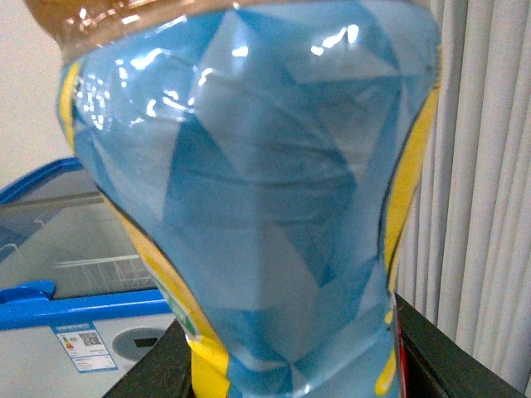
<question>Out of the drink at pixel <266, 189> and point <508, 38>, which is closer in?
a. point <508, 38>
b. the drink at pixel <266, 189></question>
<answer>b</answer>
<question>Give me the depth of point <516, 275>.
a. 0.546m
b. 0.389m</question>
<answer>b</answer>
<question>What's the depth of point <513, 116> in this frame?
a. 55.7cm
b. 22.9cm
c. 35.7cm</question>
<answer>c</answer>
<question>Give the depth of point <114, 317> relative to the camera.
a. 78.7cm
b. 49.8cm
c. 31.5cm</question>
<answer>b</answer>
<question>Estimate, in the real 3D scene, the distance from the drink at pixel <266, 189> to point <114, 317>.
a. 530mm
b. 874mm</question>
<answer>a</answer>
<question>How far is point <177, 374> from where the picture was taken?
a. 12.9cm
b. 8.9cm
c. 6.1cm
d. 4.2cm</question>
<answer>c</answer>
